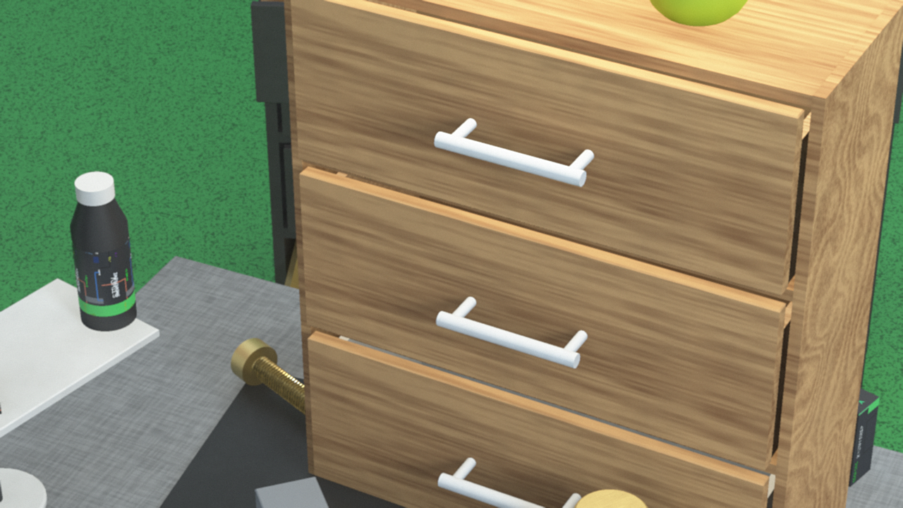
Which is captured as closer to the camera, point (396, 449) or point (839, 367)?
point (839, 367)

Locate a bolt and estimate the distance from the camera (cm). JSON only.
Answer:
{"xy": [266, 370], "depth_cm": 188.7}

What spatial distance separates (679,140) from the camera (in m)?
1.451

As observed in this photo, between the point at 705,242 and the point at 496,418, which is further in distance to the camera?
the point at 496,418

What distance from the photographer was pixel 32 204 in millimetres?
3418

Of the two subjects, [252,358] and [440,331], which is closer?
[440,331]

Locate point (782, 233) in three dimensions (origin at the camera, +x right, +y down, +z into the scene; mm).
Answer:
(219, -14, 1447)

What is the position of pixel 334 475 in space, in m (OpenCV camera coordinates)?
(-0.095, 0.180, 1.781)

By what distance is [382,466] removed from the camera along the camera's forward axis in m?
1.747

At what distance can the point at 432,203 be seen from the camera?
159.6cm

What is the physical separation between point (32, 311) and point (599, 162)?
21.54 inches

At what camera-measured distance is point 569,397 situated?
1612 millimetres

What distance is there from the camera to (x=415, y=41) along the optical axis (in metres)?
1.518

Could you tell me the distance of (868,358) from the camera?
306.9 centimetres

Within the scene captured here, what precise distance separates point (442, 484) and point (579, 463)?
109mm

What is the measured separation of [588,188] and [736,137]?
125 millimetres

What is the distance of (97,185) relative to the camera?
1712mm

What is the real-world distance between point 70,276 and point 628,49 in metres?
1.932
